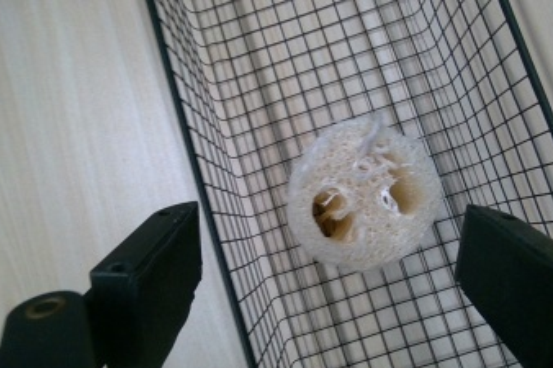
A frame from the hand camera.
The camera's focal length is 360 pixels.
The true width of the loofah sponge at column 365, row 187 is 6 cm.
